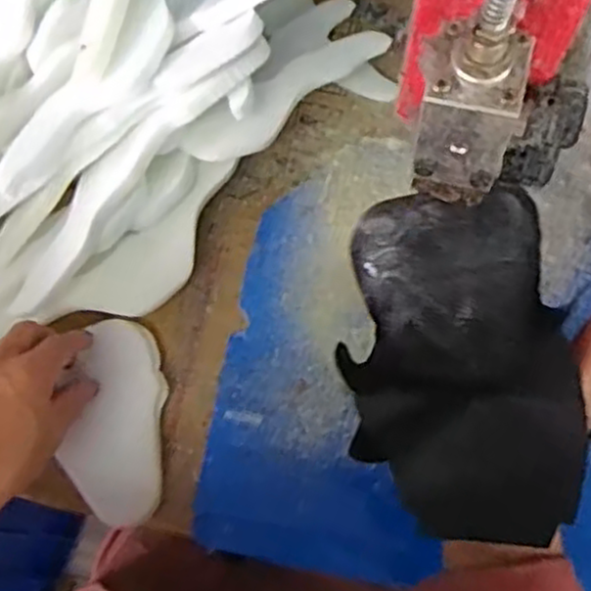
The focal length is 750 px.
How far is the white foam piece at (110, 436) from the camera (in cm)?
54.1
